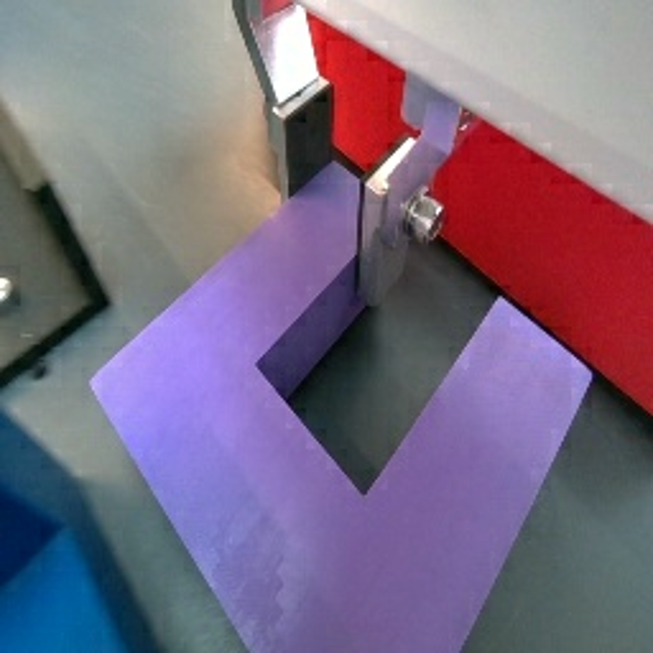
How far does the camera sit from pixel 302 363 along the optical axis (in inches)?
5.74

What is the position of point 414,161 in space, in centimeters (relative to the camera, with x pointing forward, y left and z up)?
(11.8, -2.8, 3.7)

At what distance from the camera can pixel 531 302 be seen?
154 mm

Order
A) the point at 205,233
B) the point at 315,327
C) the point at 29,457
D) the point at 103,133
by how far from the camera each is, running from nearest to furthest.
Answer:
the point at 29,457 < the point at 315,327 < the point at 205,233 < the point at 103,133

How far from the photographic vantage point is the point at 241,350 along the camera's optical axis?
0.398 ft

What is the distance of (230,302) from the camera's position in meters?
0.129

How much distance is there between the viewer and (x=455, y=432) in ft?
0.361

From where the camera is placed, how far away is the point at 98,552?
10.6 cm

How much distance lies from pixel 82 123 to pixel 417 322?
0.639 ft

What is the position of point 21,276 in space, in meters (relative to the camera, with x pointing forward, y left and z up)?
(0.160, 0.121, 0.015)

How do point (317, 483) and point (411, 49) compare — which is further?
point (317, 483)

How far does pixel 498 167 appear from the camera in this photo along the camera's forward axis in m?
0.140

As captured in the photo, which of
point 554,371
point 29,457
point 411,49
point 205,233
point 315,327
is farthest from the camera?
point 205,233

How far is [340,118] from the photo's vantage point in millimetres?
191

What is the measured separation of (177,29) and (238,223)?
14.6cm

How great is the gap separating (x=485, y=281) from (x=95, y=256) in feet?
0.559

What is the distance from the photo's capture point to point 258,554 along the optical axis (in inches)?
3.77

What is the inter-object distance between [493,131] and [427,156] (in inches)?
1.35

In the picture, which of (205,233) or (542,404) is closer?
(542,404)

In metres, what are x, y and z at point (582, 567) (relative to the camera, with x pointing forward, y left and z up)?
(0.122, -0.082, -0.056)

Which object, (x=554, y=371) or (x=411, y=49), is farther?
(x=554, y=371)

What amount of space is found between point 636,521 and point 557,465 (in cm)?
2.5

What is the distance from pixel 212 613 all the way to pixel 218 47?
0.240 m
